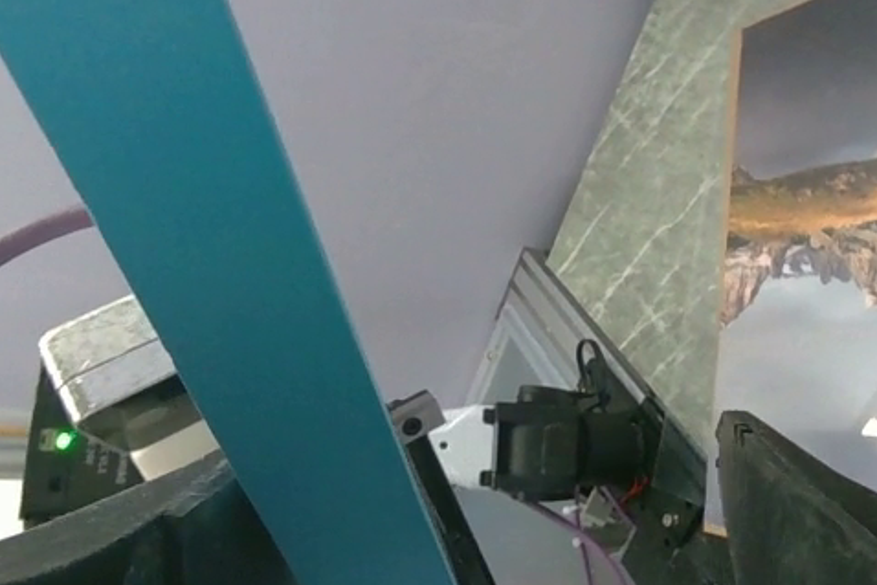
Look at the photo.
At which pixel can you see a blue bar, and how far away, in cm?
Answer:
221,286, 8.8 cm
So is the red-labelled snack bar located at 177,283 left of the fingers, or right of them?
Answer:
No red-labelled snack bar visible.
